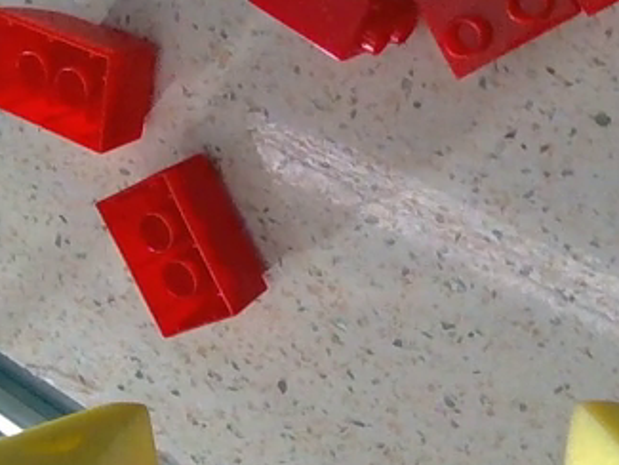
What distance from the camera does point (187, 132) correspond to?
0.778ft

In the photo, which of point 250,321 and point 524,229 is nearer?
point 524,229

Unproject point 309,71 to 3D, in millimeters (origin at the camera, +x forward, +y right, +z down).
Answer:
(209, 0, -46)

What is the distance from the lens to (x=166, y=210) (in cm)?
22.4

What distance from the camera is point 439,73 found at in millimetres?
191

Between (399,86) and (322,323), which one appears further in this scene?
(322,323)

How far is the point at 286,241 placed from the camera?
23.4 centimetres

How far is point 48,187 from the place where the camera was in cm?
27.6

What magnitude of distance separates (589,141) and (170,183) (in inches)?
4.55

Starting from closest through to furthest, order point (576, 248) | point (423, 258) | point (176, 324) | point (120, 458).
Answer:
point (120, 458) < point (576, 248) < point (423, 258) < point (176, 324)

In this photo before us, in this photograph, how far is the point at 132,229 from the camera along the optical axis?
9.12 inches

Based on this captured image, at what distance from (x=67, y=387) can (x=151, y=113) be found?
0.131 meters

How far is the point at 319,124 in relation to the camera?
21.4 centimetres

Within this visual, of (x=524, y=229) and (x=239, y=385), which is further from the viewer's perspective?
(x=239, y=385)

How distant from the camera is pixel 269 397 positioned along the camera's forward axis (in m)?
0.262

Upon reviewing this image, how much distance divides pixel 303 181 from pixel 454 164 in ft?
0.156

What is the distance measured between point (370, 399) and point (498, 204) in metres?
0.080

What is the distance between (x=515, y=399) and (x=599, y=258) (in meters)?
0.051

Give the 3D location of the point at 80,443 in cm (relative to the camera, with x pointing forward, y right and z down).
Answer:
(8.2, -2.4, 2.2)

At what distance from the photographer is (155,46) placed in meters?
0.230

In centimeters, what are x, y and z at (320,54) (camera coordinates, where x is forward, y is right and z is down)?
(20.6, 0.3, -5.0)

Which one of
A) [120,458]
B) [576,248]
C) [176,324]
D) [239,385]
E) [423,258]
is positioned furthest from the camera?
[239,385]
